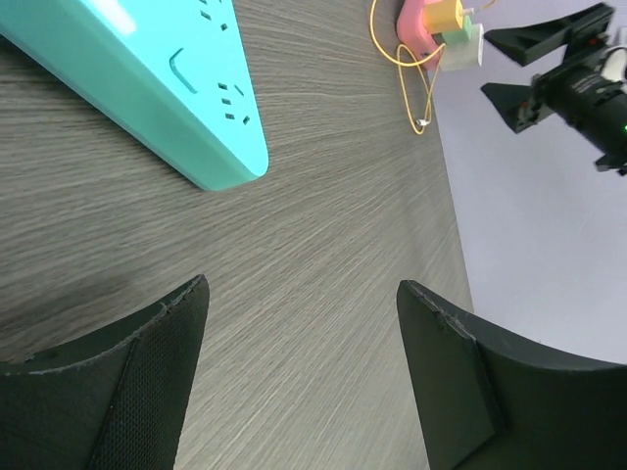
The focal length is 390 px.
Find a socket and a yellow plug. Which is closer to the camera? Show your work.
Socket: at (160, 64), depth ≈ 12.7 cm
Yellow plug: at (443, 17), depth ≈ 48.0 cm
Compare the depths: 12.7 < 48.0
Closer: socket
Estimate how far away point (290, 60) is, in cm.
27.3
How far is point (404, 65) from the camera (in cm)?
46.5
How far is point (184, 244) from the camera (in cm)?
17.7
